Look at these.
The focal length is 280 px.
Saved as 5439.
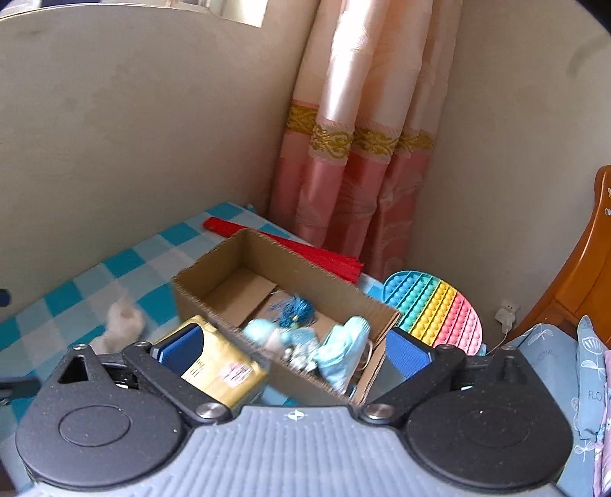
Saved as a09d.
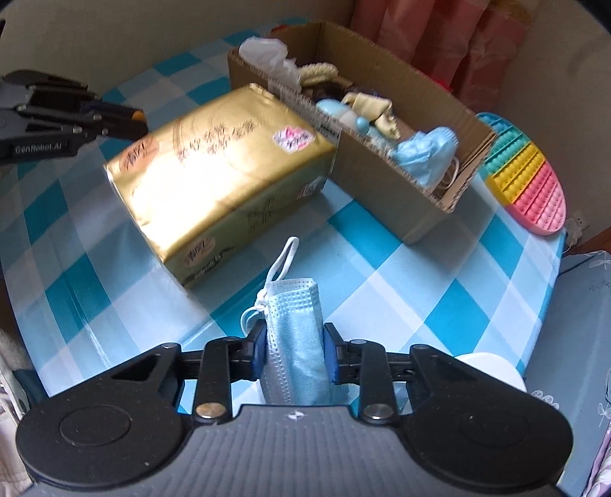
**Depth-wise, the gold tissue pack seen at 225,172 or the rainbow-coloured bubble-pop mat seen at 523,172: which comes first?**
The nearer to the camera, of the gold tissue pack seen at 225,172 and the rainbow-coloured bubble-pop mat seen at 523,172, is the gold tissue pack.

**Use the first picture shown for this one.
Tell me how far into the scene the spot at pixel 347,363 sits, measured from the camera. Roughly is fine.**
Along the camera's viewing axis, the spot at pixel 347,363 is 28 cm out.

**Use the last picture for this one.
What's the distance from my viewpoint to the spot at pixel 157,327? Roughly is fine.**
The spot at pixel 157,327 appears at a camera distance of 18 cm.

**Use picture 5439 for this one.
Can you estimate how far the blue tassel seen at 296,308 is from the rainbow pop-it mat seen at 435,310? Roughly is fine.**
Measured in 3D, the distance from the rainbow pop-it mat seen at 435,310 to the blue tassel seen at 296,308 is 24 cm.

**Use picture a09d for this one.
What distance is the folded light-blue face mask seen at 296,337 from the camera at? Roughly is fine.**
Measured from the camera, the folded light-blue face mask seen at 296,337 is 12 cm away.

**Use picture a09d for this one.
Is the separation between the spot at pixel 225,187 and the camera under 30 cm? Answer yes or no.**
Yes.

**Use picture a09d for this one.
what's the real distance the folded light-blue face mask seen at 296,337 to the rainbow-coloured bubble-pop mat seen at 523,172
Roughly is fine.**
Measured in 3D, the distance from the folded light-blue face mask seen at 296,337 to the rainbow-coloured bubble-pop mat seen at 523,172 is 37 cm.

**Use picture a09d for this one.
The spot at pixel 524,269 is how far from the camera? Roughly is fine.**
Judging by eye, the spot at pixel 524,269 is 24 cm from the camera.

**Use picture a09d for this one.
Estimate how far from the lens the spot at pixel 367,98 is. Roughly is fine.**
The distance from the camera to the spot at pixel 367,98 comes out to 23 cm.

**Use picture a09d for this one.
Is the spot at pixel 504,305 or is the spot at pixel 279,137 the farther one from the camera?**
Of the spot at pixel 504,305 and the spot at pixel 279,137, the one sitting further away is the spot at pixel 504,305.

